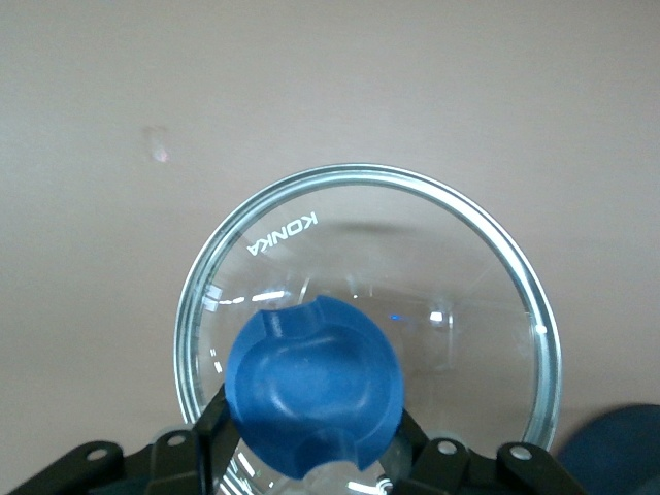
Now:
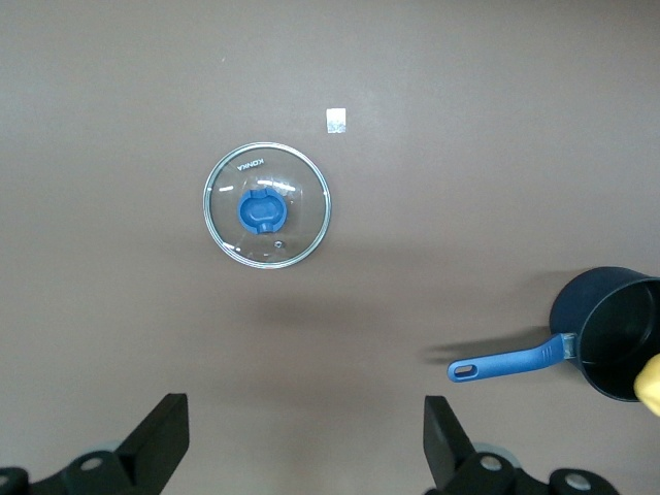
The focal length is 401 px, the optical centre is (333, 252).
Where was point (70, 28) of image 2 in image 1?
out of view
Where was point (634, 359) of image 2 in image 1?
out of view
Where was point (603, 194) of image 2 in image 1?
[616, 270]
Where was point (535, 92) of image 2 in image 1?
[479, 94]
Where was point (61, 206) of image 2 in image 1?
out of view
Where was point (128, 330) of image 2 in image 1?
out of view
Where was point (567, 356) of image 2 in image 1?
out of view
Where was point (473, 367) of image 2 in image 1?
out of view
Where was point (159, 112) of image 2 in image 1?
out of view
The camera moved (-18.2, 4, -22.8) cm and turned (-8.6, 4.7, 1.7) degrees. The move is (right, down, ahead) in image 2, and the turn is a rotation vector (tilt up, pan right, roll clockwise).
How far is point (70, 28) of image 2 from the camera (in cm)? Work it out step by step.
Match in image 1: out of view, so can't triangulate
Depth by eye ≈ 49.9 cm
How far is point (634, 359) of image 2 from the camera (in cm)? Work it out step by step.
Match in image 1: out of view, so can't triangulate
Depth by eye ≈ 58.1 cm
